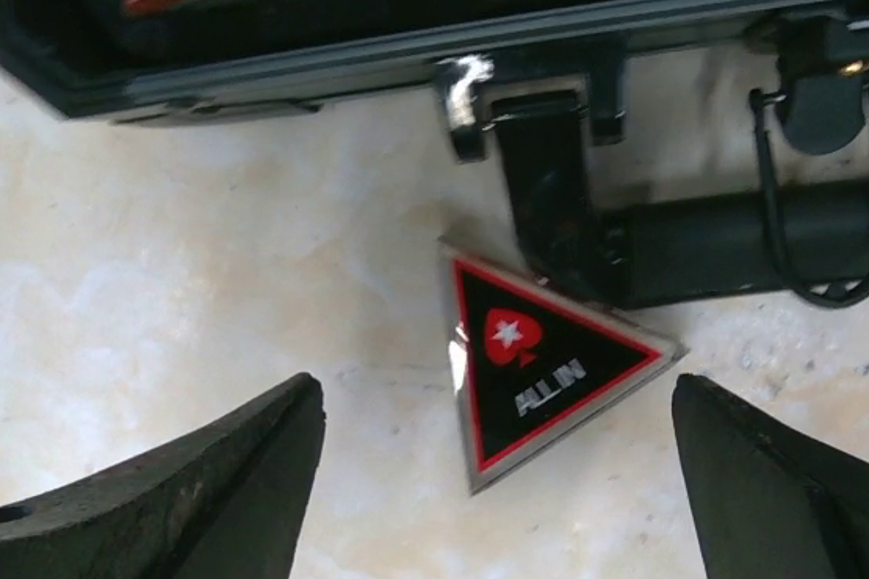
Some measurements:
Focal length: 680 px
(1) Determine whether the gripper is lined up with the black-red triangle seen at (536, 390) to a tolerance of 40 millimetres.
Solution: yes
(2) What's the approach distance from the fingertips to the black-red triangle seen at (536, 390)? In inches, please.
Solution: Close to 0.6 inches.
